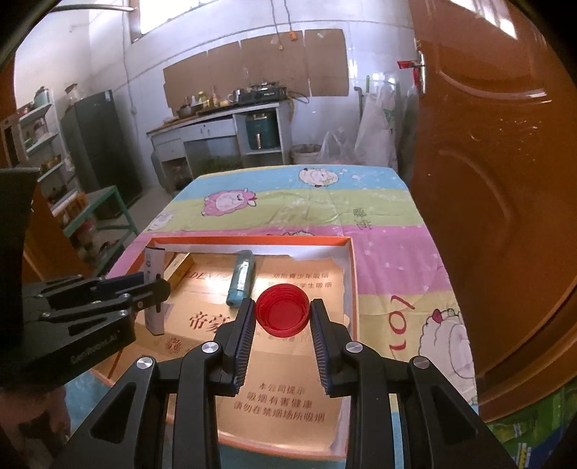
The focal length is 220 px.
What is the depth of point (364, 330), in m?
0.201
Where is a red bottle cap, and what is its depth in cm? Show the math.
Position in the image: (282, 314)
Opposite edges: (282, 283), (282, 338)
Span in the image = 338 - 283 = 55 px
Real span ~ 3.1 cm
Distance = focal length * real span / span in the image = 220 * 3.1 / 55 = 12.4 cm
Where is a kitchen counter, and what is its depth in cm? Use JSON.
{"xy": [216, 126], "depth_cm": 143.6}
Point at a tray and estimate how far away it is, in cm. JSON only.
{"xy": [352, 274], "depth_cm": 22.5}
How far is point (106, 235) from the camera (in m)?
1.592
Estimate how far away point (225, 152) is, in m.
1.864
